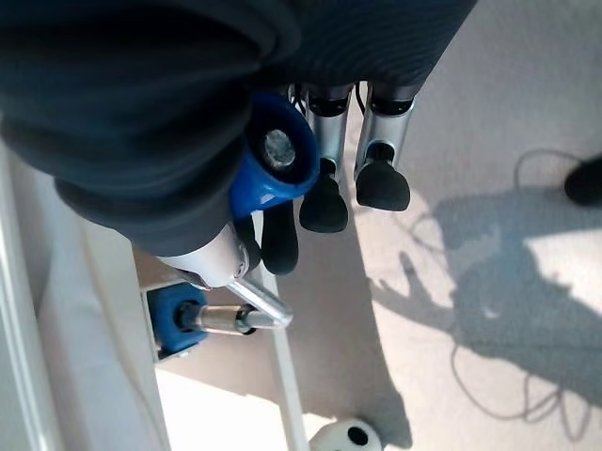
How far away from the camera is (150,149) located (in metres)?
0.053

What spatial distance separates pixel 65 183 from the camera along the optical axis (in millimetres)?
68

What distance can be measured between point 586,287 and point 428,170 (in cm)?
28.1

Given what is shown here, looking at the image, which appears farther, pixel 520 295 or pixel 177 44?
pixel 520 295

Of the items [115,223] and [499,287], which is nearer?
[115,223]

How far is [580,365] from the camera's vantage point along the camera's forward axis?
44.8 cm

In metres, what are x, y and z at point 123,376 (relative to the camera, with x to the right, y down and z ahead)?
(-0.096, 0.080, 0.175)

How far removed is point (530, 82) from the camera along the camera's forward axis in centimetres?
40.3

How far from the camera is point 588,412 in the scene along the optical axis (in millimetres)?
455

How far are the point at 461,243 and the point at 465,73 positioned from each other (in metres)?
0.251

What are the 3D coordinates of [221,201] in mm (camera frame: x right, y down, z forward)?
(-18, -10, 80)

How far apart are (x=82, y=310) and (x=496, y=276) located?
1.767 ft

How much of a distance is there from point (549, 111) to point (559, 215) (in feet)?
0.479

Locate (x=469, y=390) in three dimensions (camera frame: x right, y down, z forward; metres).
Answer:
(0.320, 0.264, 0.522)

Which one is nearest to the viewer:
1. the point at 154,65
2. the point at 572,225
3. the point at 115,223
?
the point at 154,65

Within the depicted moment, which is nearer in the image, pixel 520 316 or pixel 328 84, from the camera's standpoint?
pixel 328 84

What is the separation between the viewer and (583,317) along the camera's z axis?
1.427 feet

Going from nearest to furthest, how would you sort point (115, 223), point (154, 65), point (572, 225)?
1. point (154, 65)
2. point (115, 223)
3. point (572, 225)

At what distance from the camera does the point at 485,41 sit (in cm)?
41.1

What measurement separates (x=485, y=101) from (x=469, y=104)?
0.80 inches

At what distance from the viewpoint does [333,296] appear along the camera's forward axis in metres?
0.581

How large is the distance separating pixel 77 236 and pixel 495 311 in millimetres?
563

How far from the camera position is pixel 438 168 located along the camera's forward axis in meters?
0.462
